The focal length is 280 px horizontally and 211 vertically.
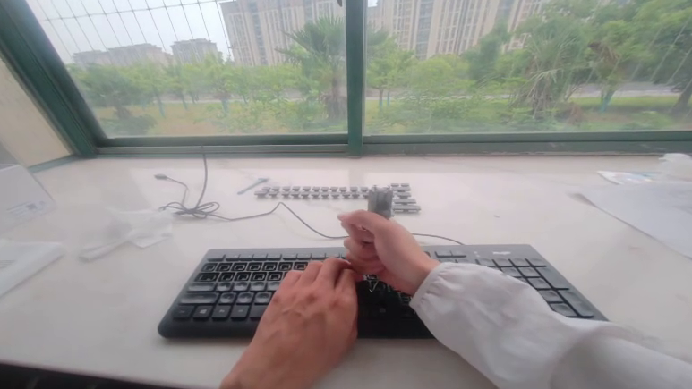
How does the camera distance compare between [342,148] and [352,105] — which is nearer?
[352,105]

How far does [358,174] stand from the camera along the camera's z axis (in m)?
0.686

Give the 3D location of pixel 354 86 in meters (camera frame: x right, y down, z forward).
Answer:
(0.020, -0.342, 0.696)

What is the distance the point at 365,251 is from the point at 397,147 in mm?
632

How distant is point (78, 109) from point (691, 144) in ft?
5.919

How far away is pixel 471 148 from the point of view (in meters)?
0.839

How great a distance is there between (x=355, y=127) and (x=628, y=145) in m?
0.741

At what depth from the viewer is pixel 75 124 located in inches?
34.24

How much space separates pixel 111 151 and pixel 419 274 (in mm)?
1196

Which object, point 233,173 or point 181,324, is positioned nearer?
point 181,324

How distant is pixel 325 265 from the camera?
0.267 metres

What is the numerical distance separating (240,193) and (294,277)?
0.392m

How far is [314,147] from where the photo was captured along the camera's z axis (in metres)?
0.925

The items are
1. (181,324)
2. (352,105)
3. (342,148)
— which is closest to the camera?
(181,324)

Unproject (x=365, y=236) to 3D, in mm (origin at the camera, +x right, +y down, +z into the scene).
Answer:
(19, 54, 270)

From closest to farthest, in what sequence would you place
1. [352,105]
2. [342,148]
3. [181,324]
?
[181,324] → [352,105] → [342,148]

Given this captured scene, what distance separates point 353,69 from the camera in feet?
2.258

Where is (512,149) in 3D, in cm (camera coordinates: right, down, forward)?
(47.0, -16.7, 83.0)

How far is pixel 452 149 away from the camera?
0.838 metres

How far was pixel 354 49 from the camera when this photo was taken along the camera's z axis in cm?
66.1

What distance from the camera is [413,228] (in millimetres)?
450

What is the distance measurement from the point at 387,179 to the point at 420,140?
27.0cm
